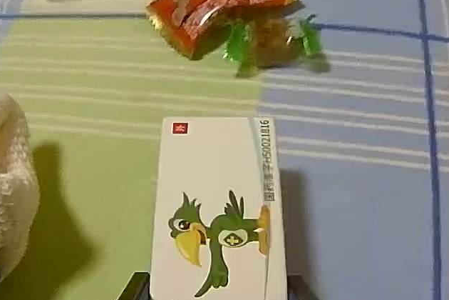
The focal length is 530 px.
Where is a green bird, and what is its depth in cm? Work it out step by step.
Position in the image: (228, 231)
Opposite edges: (178, 250), (268, 214)
Size in the image = sqrt((268 - 178)^2 + (250 - 214)^2) = 97 px
True size: about 2.6 cm
Distance = focal length * true size / size in the image = 530 * 2.6 / 97 = 14.2 cm
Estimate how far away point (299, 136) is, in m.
0.22
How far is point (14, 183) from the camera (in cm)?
16.3
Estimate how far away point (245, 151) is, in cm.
15.4
